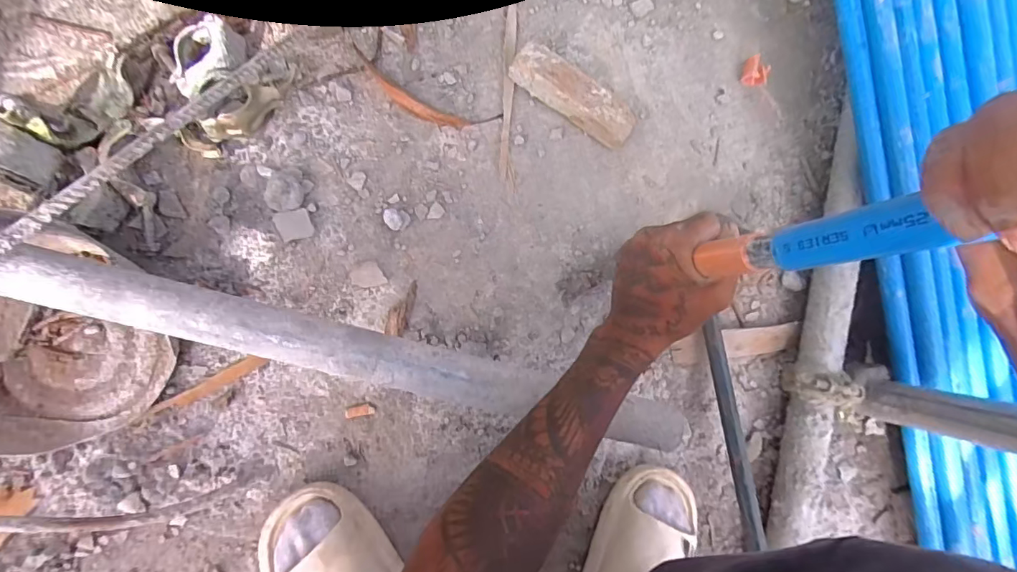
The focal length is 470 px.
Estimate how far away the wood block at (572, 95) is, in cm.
57.5
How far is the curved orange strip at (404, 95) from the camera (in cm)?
55.9
